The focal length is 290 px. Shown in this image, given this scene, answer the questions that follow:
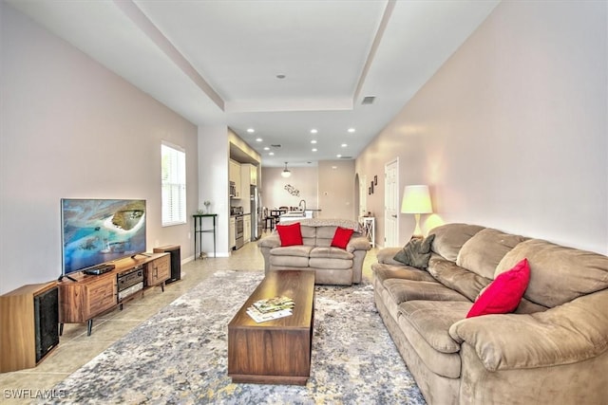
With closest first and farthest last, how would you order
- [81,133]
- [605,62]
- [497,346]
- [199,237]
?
[497,346], [605,62], [81,133], [199,237]

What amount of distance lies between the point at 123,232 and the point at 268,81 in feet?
9.73

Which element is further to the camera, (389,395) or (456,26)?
(456,26)

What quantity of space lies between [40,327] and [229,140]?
4.83m

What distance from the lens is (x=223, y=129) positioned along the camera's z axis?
6.26 m

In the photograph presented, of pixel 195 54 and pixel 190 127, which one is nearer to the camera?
pixel 195 54

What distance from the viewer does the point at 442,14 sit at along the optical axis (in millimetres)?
2613

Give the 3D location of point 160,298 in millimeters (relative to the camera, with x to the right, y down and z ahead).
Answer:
(-1842, 1228, 3686)

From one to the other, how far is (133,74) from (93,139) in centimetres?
105

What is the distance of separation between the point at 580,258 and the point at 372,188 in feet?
22.6

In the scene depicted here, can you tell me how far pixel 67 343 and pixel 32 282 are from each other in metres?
0.66

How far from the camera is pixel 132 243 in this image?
3.56 meters

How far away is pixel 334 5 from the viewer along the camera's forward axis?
2.75 metres

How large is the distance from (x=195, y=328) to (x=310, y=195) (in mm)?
11440

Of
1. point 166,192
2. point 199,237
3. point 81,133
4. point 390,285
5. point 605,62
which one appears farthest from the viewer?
point 199,237

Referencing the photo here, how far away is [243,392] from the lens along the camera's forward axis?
1.86 m

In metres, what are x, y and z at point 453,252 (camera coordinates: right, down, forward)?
(1.42, 0.48, 2.73)

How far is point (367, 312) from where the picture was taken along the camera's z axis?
10.4ft

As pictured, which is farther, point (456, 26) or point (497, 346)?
point (456, 26)

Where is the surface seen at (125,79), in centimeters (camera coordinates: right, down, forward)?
(-241, -167, 390)

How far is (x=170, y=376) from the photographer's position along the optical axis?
2035 millimetres

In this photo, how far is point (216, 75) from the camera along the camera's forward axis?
169 inches

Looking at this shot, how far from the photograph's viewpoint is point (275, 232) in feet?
15.7
